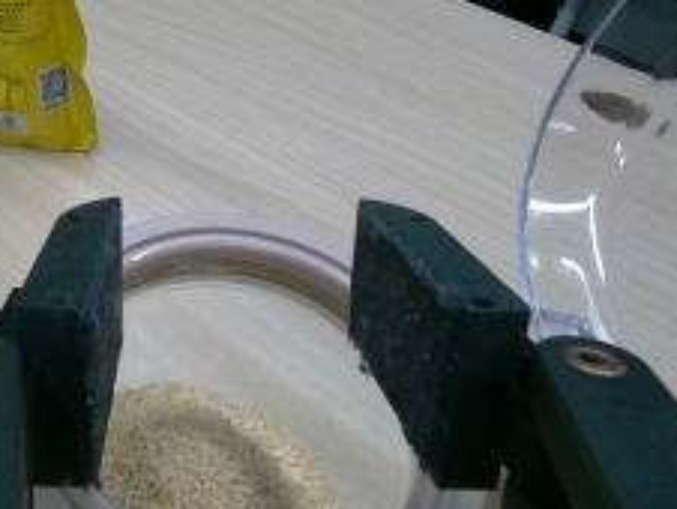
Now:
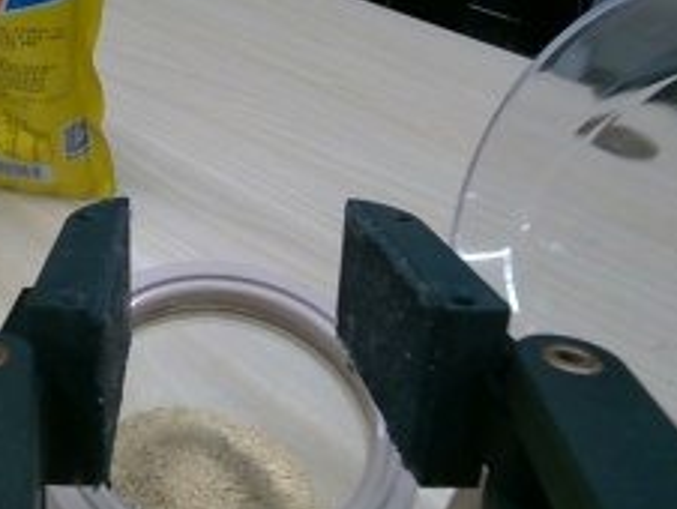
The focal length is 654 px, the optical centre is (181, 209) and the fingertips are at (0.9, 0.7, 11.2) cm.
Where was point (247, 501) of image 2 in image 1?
[255, 495]
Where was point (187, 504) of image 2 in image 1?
[187, 499]
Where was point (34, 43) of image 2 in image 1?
out of view
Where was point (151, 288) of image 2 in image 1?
[146, 245]
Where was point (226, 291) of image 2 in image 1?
[228, 248]
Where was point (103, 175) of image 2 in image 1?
[84, 126]
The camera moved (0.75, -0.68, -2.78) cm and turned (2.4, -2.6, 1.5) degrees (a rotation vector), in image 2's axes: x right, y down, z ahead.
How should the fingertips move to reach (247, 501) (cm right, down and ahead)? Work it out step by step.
Same point in image 1: (255, 495)
Lens distortion: small
With the camera's turn undone = (255, 495) rotated by (-2.4, 2.6, -1.5) degrees = (295, 528)
Shift in x = 295 − 247 = 48 px
Pixels from centre = 295 − 181 = 114 px
Depth = (focal length × move right − pixels from centre × move ahead) ÷ shift = (654 × 0.75 − 114 × (-2.78)) ÷ 48 = (490.5 − (-316.92)) ÷ 48 = 807.42 ÷ 48 = 16.8 cm
Right of the camera = (x − centre x) × depth ÷ focal length = (247 − 181) × 16.8 ÷ 654 = 1.7 cm
Down from the camera = (y − centre y) × depth ÷ focal length = (501 − 209) × 16.8 ÷ 654 = 7.5 cm
Offset = (right, down, depth) − fingertips = (1.7, 7.5, 16.8) − (0.9, 0.7, 11.2) = (0.8, 6.8, 5.6) cm
Would the fingertips close on that exact spot? no
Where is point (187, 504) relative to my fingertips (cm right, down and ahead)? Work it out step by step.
Same point in image 1: (187, 499)
Lens distortion: small
With the camera's turn undone = (187, 499) rotated by (-2.4, 2.6, -1.5) degrees = (225, 532)
Shift in x = 225 − 187 = 38 px
Pixels from centre = 225 − 181 = 44 px
Depth = (focal length × move right − pixels from centre × move ahead) ÷ shift = (654 × 0.75 − 44 × (-2.78)) ÷ 38 = (490.5 − (-122.32)) ÷ 38 = 612.82 ÷ 38 = 16.1 cm
Right of the camera = (x − centre x) × depth ÷ focal length = (187 − 181) × 16.1 ÷ 654 = 0.1 cm
Down from the camera = (y − centre y) × depth ÷ focal length = (504 − 209) × 16.1 ÷ 654 = 7.3 cm
Offset = (right, down, depth) − fingertips = (0.1, 7.3, 16.1) − (0.9, 0.7, 11.2) = (-0.8, 6.6, 4.9) cm
Would the fingertips close on that exact spot? no
